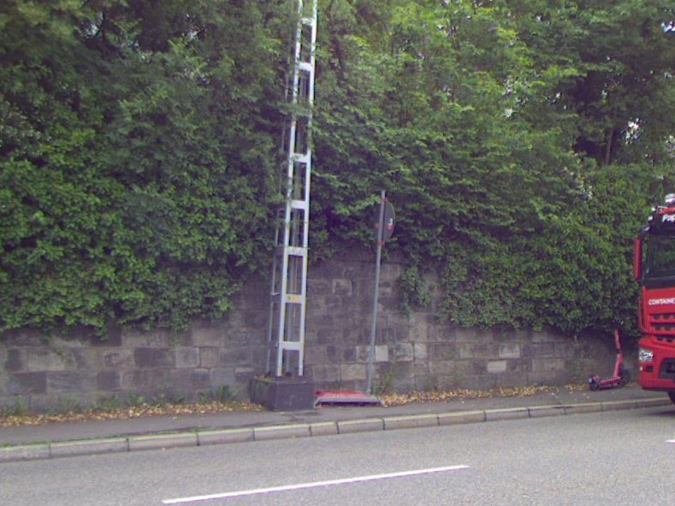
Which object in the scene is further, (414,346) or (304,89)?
(414,346)

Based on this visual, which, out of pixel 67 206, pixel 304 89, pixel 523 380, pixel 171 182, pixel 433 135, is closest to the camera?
pixel 67 206

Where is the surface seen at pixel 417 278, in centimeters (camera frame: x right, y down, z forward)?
(131, 40, 1373)

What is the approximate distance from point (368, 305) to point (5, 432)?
5652 mm

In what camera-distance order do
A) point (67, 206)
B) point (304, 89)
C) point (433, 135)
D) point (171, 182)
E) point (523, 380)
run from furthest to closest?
1. point (523, 380)
2. point (433, 135)
3. point (304, 89)
4. point (171, 182)
5. point (67, 206)

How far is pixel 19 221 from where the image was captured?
33.3 ft

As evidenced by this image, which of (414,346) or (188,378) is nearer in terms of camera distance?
(188,378)

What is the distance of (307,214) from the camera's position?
14.0 metres

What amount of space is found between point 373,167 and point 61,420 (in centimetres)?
601

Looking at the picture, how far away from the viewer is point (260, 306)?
12.2 metres

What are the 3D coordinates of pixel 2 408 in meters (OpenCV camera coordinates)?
(-4.07, 1.81, 10.15)

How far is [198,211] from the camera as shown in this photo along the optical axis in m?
11.3

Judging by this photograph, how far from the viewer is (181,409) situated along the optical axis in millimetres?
10836

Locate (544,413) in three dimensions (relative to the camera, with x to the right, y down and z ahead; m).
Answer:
(3.05, 2.27, 12.34)

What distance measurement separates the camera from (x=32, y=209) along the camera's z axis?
10.1m

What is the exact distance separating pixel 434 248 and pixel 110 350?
547 cm

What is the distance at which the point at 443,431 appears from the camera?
33.8ft

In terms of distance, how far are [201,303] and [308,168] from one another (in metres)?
2.50

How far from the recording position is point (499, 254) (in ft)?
47.3

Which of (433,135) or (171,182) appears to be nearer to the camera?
(171,182)

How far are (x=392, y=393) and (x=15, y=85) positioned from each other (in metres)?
6.73

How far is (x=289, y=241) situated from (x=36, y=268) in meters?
3.55

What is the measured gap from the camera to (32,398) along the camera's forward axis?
10.4 metres
